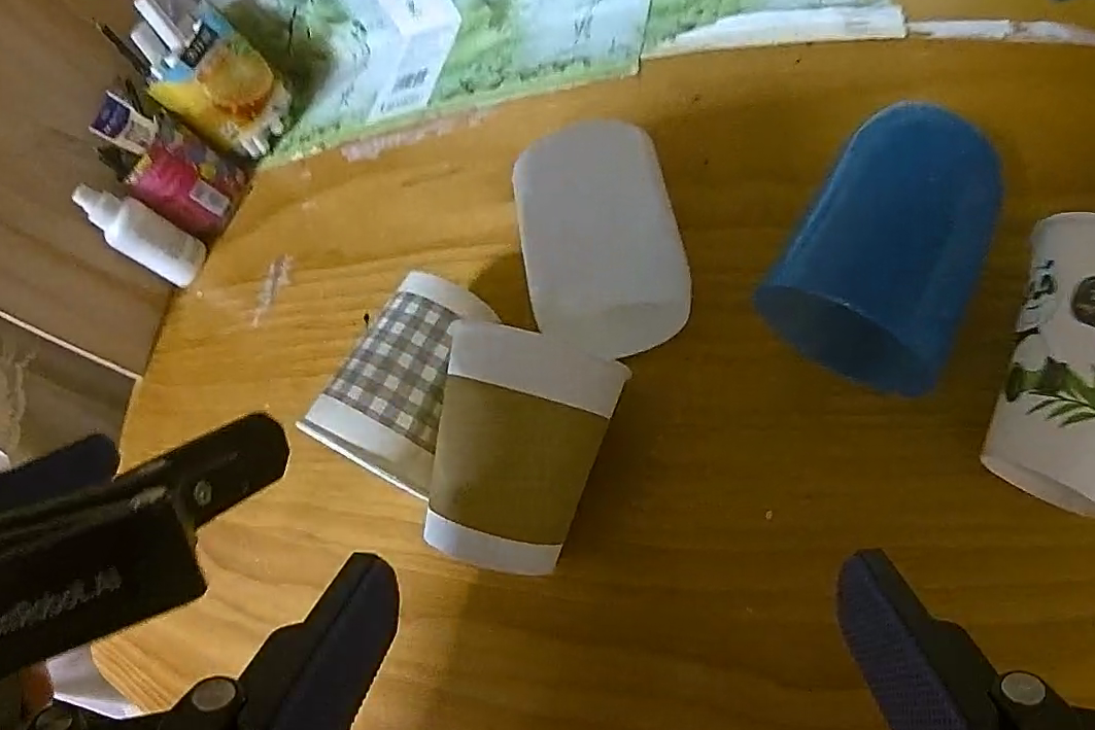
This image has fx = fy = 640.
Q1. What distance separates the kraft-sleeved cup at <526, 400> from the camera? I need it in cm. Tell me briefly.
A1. I'd say 21.1 cm.

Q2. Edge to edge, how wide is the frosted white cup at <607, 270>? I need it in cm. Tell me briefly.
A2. It measures about 6.1 cm.

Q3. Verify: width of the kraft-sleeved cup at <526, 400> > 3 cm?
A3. yep

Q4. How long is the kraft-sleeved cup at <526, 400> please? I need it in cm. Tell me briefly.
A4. Looks like 8.3 cm.

